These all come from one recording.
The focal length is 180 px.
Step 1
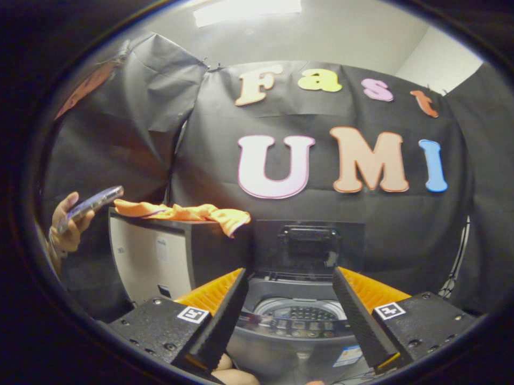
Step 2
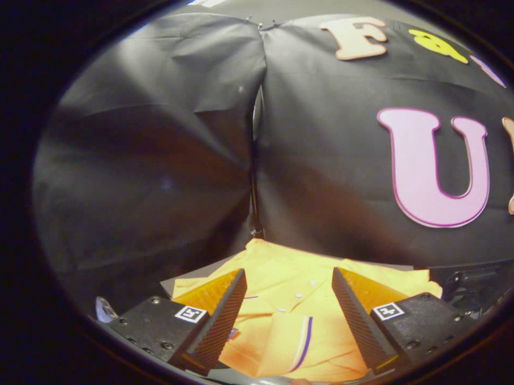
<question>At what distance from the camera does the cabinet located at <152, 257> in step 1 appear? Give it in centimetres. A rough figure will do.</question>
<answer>31 cm</answer>
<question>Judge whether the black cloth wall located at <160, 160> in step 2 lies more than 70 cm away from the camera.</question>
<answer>nope</answer>
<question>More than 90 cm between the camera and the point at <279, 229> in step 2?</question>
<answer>nope</answer>
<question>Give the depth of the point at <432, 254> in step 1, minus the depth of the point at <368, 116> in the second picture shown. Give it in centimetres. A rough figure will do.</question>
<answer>11 cm</answer>
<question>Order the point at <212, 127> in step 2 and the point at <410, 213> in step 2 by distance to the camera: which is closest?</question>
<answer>the point at <410, 213> in step 2</answer>
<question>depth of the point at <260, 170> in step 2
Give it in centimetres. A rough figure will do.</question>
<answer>48 cm</answer>
